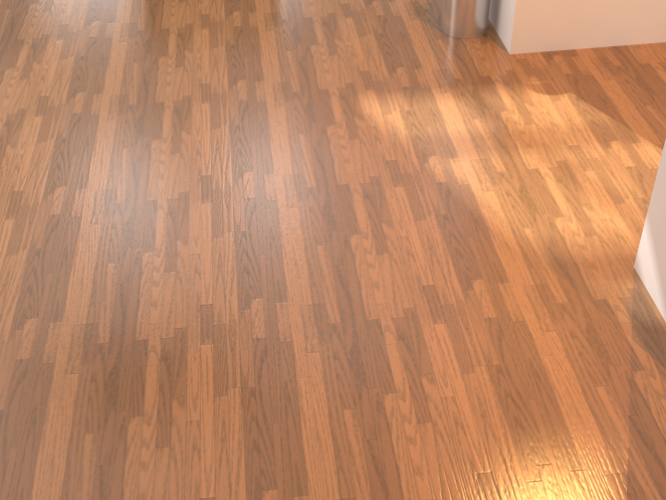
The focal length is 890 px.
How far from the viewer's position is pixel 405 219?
353 cm

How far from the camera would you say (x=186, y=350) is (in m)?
3.01

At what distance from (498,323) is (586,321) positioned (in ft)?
0.97

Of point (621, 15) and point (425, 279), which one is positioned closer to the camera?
point (425, 279)

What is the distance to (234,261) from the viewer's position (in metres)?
3.36

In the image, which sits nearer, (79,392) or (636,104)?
(79,392)

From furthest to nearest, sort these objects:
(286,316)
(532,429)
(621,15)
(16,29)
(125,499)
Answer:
(16,29) > (621,15) > (286,316) > (532,429) > (125,499)

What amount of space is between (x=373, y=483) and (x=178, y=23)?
3168 millimetres

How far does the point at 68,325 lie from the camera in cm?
311

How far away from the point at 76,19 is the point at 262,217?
220cm

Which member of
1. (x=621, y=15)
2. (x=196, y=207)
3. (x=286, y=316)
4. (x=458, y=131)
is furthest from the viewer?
(x=621, y=15)

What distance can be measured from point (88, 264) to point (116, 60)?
1634mm

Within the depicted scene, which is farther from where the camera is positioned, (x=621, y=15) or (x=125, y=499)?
(x=621, y=15)

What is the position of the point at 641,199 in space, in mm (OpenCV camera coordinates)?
(1227, -202, 3605)

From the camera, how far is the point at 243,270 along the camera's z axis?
10.9 ft

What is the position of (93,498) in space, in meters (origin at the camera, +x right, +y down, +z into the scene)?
(-0.69, 0.71, 2.57)

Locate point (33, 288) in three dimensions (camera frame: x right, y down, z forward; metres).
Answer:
(-1.11, 0.14, 3.26)

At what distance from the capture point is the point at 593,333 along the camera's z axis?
120 inches

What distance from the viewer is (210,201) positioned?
3644 millimetres

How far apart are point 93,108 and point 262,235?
4.34ft

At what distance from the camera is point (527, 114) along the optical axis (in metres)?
4.11

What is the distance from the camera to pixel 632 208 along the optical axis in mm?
3563

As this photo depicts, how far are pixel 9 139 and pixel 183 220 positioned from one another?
1090 millimetres
